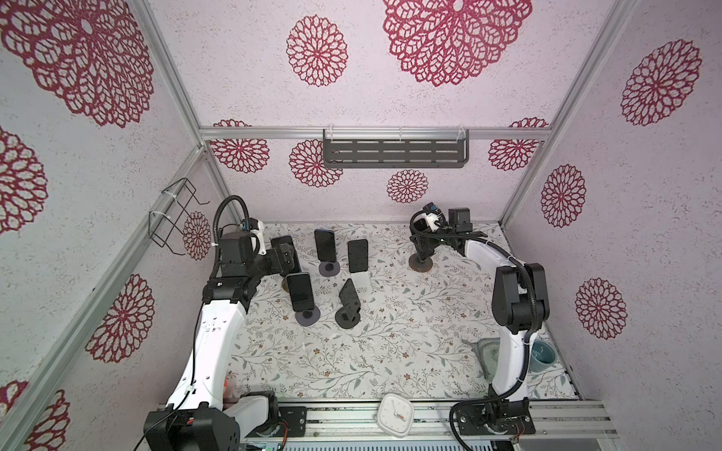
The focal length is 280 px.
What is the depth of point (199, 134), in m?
0.931
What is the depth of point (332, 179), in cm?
111.8
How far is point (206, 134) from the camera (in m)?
0.942
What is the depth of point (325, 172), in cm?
109.2
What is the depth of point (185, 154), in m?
0.908
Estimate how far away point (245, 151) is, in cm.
101.6
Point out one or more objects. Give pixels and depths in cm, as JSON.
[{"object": "black phone on white stand", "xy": [357, 247], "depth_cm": 96.0}, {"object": "black phone", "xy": [296, 264], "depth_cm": 97.7}, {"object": "black phone", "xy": [351, 302], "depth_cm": 102.6}, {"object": "dark grey round stand", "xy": [346, 317], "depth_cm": 88.5}, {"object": "purple grey round stand front", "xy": [306, 318], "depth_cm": 95.2}, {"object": "black phone", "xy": [326, 243], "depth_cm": 97.9}]
